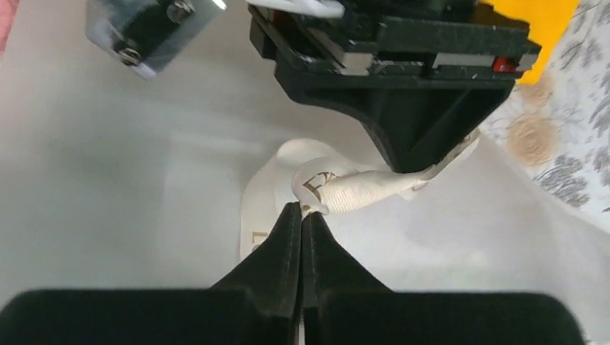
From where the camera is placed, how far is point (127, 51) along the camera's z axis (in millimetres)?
114

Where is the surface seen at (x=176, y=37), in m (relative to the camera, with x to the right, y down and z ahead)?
(-0.036, -0.038, 0.117)

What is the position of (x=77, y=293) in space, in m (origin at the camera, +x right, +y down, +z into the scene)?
(-0.019, 0.010, 0.034)

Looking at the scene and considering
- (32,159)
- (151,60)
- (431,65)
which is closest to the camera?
(151,60)

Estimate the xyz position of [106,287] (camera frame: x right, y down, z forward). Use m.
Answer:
(-0.111, 0.064, 0.236)

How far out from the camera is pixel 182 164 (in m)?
0.244

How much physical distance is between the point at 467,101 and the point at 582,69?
199mm

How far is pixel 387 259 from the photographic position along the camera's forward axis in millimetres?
286

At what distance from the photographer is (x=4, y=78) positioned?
21.5 centimetres

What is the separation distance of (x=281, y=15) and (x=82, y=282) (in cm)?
18.6

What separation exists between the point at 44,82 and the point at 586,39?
0.372 metres

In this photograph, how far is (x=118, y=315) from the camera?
0.108 ft

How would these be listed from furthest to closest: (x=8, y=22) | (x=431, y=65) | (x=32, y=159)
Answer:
(x=8, y=22) > (x=32, y=159) > (x=431, y=65)

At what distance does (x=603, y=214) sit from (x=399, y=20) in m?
0.304

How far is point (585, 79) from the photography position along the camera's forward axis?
31.6cm

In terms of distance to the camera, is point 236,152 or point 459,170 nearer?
point 236,152

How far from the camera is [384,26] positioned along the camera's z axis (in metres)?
0.119

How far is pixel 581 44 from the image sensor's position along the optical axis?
1.027 ft

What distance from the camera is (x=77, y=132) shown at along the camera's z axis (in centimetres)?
22.8

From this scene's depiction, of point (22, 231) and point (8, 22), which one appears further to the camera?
point (8, 22)

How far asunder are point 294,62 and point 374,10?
3.0 centimetres

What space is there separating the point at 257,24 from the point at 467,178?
21.4cm

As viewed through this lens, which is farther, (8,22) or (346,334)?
(8,22)
